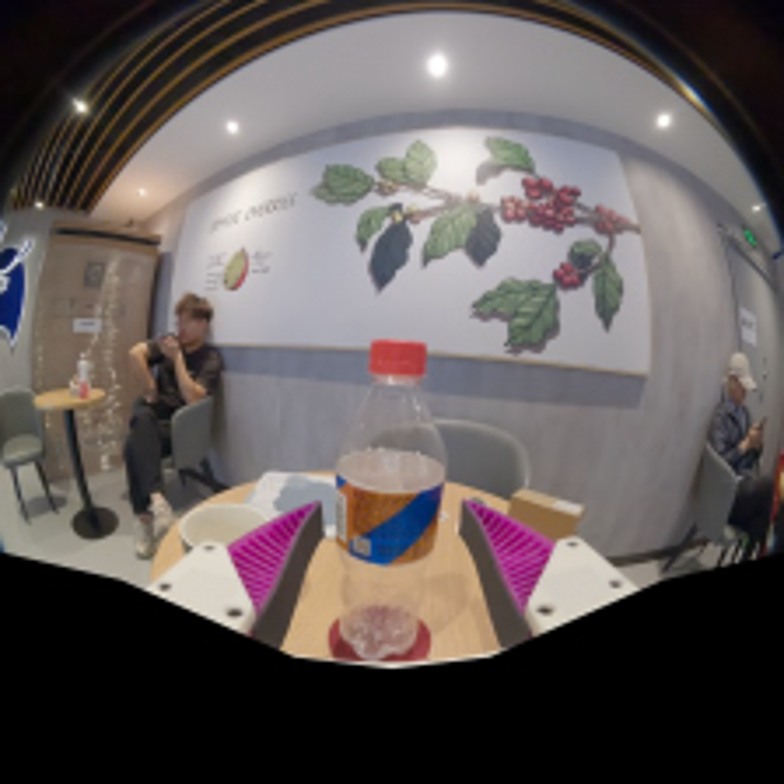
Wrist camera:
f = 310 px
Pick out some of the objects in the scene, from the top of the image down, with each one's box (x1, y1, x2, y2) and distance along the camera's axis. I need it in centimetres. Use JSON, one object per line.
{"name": "botanical wall picture", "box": [312, 136, 640, 354], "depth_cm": 123.0}
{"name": "plastic bottle with red cap", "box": [336, 340, 448, 662], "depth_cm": 14.4}
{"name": "gray chair", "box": [164, 396, 228, 490], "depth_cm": 143.1}
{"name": "gray chair", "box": [371, 420, 528, 497], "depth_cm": 111.0}
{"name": "white paper napkin", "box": [245, 472, 336, 539], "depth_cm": 47.1}
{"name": "round wooden table", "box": [150, 483, 508, 662], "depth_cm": 25.2}
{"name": "brown cardboard box", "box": [508, 490, 584, 539], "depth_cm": 32.6}
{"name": "white bowl", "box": [178, 504, 266, 550], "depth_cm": 23.1}

